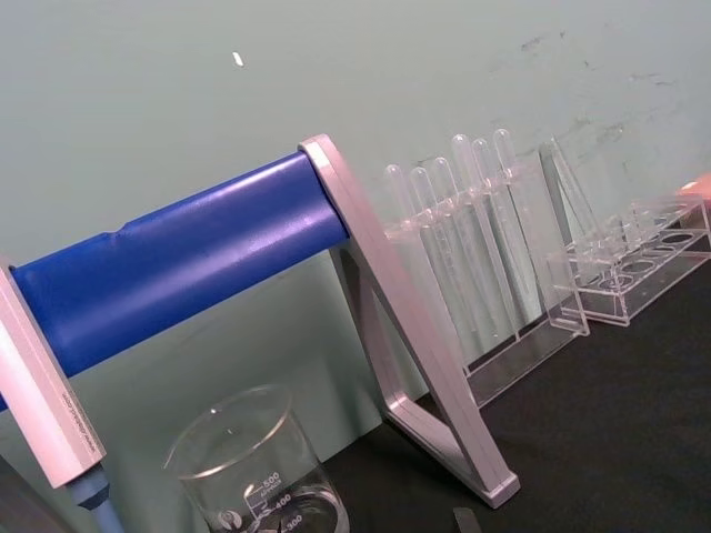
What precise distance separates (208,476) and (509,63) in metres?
0.57

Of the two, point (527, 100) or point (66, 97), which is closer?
point (66, 97)

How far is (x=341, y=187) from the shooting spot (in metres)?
0.31

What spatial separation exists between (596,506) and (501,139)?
0.41 meters

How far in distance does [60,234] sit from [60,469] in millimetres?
254

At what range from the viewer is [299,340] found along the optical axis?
0.48m

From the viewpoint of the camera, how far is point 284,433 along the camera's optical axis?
33.1 cm

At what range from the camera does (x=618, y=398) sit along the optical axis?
401mm

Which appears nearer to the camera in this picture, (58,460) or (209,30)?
(58,460)

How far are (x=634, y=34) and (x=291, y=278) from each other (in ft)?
2.02

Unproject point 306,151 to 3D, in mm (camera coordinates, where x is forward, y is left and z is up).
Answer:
(310, 36, 77)

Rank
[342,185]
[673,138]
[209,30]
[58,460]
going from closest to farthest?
1. [58,460]
2. [342,185]
3. [209,30]
4. [673,138]

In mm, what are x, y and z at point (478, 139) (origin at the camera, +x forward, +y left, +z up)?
(542, -150, 150)

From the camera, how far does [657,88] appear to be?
0.67 meters

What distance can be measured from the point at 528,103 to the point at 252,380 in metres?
0.49

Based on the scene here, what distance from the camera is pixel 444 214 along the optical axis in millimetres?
505

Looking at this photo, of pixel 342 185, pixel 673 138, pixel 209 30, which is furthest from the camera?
pixel 673 138

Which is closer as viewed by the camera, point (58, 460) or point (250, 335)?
point (58, 460)

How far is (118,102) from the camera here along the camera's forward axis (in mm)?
405

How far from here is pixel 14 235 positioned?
1.255ft

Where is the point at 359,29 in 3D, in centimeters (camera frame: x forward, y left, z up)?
(48.3, -0.2, 25.6)

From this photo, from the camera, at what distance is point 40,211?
38.8 cm

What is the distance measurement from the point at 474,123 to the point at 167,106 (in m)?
0.35
